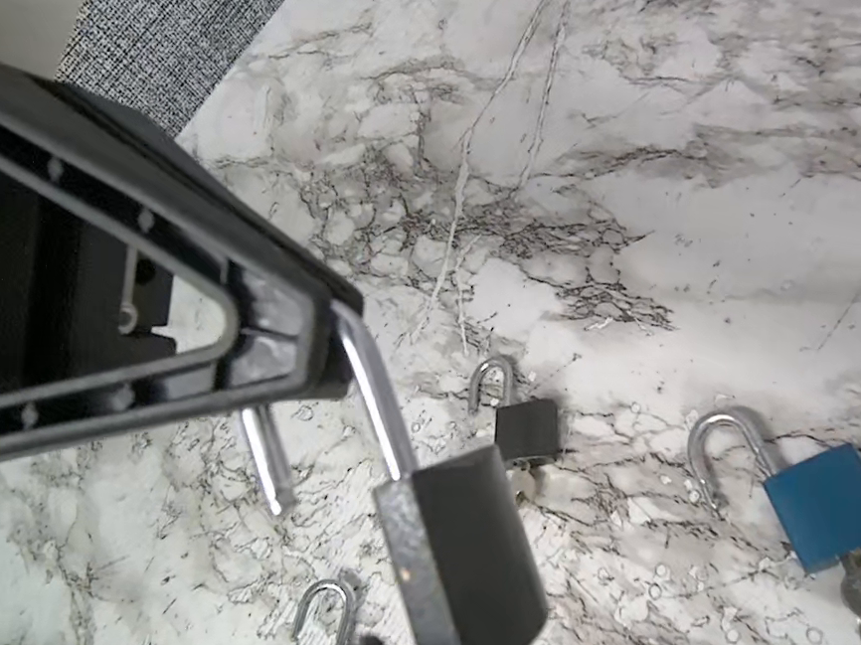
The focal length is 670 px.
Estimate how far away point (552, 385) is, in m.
0.343
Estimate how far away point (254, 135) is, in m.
0.594
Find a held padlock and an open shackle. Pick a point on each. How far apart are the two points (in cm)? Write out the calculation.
Held padlock: pixel (460, 570), depth ≈ 8.4 cm
Open shackle: pixel (376, 397), depth ≈ 9.8 cm
Gap across the image ≈ 2.3 cm
Depth gap = 9.8 - 8.4 = 1.4 cm
Straight-line distance = √(gap across the image² + depth gap²) = √(2.3² + 1.4²) = 2.7 cm
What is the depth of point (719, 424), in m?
0.296
